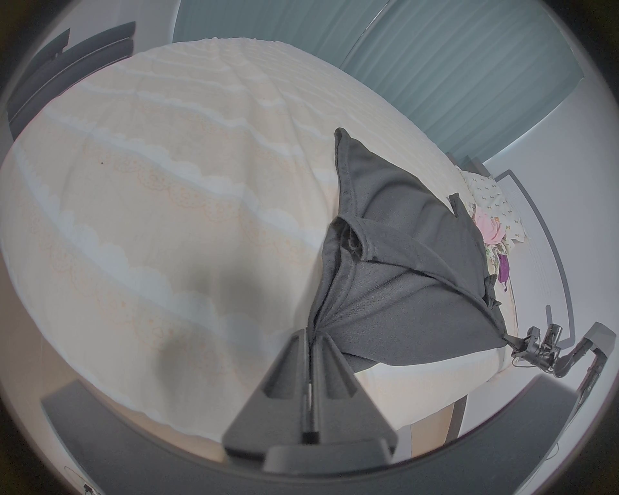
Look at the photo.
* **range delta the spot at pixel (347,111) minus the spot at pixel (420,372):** 168 mm
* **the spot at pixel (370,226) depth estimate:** 139 mm
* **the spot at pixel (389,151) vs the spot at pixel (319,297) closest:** the spot at pixel (319,297)
